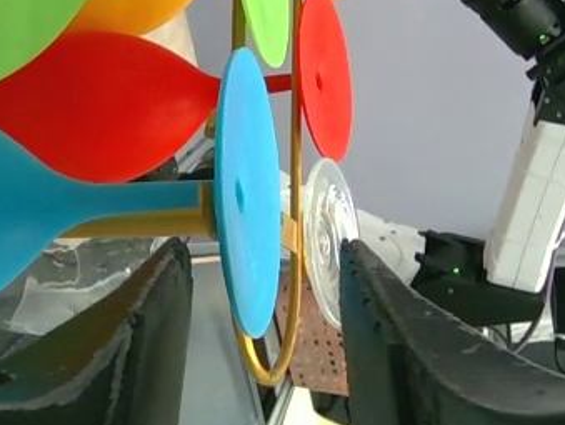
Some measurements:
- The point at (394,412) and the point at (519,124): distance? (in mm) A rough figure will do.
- ~903 millimetres
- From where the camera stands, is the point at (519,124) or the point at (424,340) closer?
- the point at (424,340)
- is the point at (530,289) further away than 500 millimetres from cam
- yes
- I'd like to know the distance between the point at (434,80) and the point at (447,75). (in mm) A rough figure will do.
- ~19 millimetres
